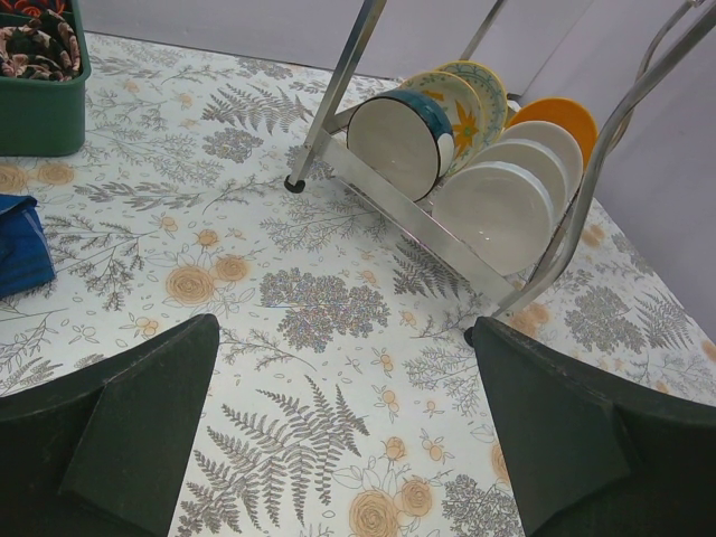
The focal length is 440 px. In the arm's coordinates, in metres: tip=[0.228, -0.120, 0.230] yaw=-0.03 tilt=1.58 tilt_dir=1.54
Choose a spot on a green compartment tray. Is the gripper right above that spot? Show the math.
Green compartment tray: at (40, 111)
Going straight down, the gripper lands at: (224, 482)
Offset right in the picture ≈ -0.206 m
Offset up in the picture ≈ 0.243 m
Picture right, in the arm's axes = (cos(yaw), sin(yaw)) = (cos(-0.03), sin(-0.03)) = (1.000, -0.030)
Picture up, in the arm's axes = (-sin(yaw), cos(yaw)) = (0.030, 1.000)
Move = offset right × picture right + offset up × picture up = -0.206 × (1.000, -0.030) + 0.243 × (0.030, 1.000) = (-0.199, 0.249) m
New position = tip + move = (0.228, -0.120) + (-0.199, 0.249) = (0.029, 0.129) m
Length of the move = √((-0.199)² + 0.249²) = 0.319 m
Lined up (within 0.02 m)? 0.319 ≥ 0.02, so no
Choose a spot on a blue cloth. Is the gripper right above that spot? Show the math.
Blue cloth: at (26, 262)
Going straight down, the gripper lands at: (224, 482)
Offset right in the picture ≈ -0.171 m
Offset up in the picture ≈ 0.125 m
Picture right, in the arm's axes = (cos(yaw), sin(yaw)) = (cos(-0.03), sin(-0.03)) = (1.000, -0.030)
Picture up, in the arm's axes = (-sin(yaw), cos(yaw)) = (0.030, 1.000)
Move = offset right × picture right + offset up × picture up = -0.171 × (1.000, -0.030) + 0.125 × (0.030, 1.000) = (-0.167, 0.130) m
New position = tip + move = (0.228, -0.120) + (-0.167, 0.130) = (0.061, 0.010) m
Length of the move = √((-0.167)² + 0.130²) = 0.212 m
Lined up (within 0.02 m)? 0.212 ≥ 0.02, so no
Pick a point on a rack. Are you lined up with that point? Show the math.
Rack: at (411, 217)
Going straight down, the gripper lands at: (224, 482)
Offset right in the picture ≈ 0.131 m
Offset up in the picture ≈ 0.251 m
Picture right, in the arm's axes = (cos(yaw), sin(yaw)) = (cos(-0.03), sin(-0.03)) = (1.000, -0.030)
Picture up, in the arm's axes = (-sin(yaw), cos(yaw)) = (0.030, 1.000)
Move = offset right × picture right + offset up × picture up = 0.131 × (1.000, -0.030) + 0.251 × (0.030, 1.000) = (0.139, 0.247) m
New position = tip + move = (0.228, -0.120) + (0.139, 0.247) = (0.367, 0.127) m
Length of the move = √(0.139² + 0.247²) = 0.283 m
Lined up (within 0.02 m)? 0.283 ≥ 0.02, so no
